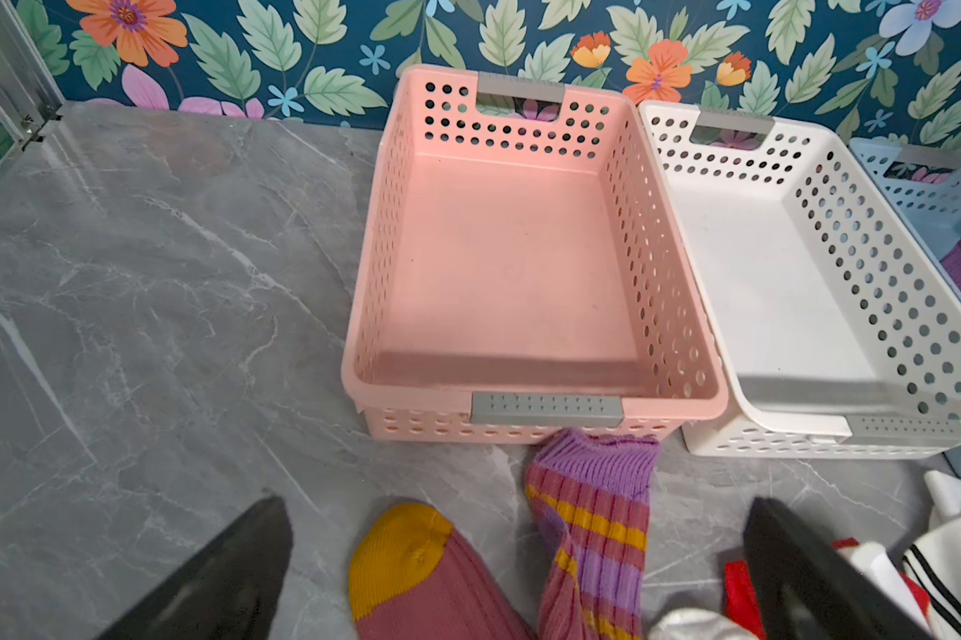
### Operator question: is the white basket near (861, 362) to the gripper's left in this view? Return a boolean.
false

### Are the gripper fingertips closer than 0.15 m to the pink basket near (532, 324)? Return a boolean.
false

### How deep is the white basket near (861, 362) relative to the fingertips, in the gripper's pointing direction? No need to be exact.
0.26 m

